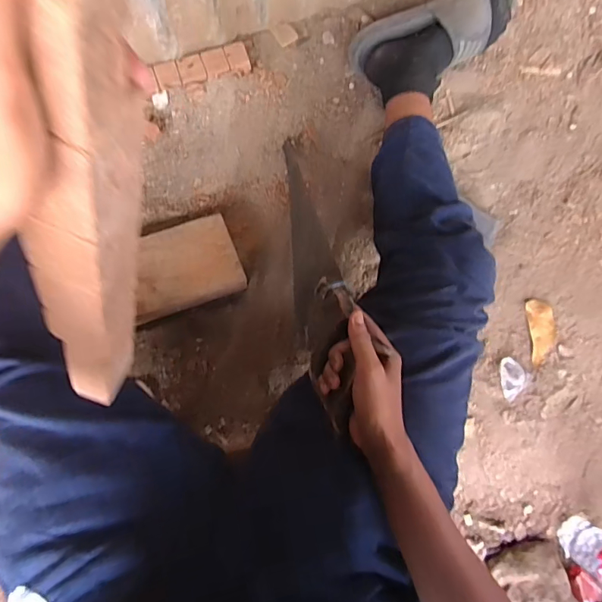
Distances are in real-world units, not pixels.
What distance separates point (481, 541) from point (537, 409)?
0.743 ft

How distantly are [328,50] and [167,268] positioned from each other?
0.48m

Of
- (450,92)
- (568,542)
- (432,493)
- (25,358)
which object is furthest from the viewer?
(450,92)

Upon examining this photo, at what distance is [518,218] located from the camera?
769 mm

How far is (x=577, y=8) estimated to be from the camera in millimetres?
809

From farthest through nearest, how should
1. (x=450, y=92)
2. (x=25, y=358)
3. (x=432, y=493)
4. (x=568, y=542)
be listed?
(x=450, y=92)
(x=568, y=542)
(x=25, y=358)
(x=432, y=493)

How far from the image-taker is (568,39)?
2.642 ft

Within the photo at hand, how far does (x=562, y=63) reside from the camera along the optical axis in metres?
0.80

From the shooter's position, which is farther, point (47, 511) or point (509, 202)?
point (509, 202)

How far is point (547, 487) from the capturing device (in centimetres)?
70.5

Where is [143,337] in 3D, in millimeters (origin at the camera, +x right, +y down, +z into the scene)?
(-245, 56, 685)

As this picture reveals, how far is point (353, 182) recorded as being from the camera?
2.480 feet

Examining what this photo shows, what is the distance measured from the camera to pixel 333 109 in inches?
30.01

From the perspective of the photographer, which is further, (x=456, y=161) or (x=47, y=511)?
(x=456, y=161)

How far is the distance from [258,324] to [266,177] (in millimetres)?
248

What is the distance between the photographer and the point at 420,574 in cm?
39.4

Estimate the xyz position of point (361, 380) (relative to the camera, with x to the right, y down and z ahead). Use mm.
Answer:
(56, 74, 409)

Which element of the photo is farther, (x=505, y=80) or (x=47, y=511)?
(x=505, y=80)

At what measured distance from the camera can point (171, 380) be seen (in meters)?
0.68

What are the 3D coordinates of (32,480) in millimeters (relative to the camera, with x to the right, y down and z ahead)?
(-261, 174, 426)

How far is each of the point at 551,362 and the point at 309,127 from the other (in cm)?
56.6

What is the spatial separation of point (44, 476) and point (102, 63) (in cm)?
41.6

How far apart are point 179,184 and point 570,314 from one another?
0.69 meters
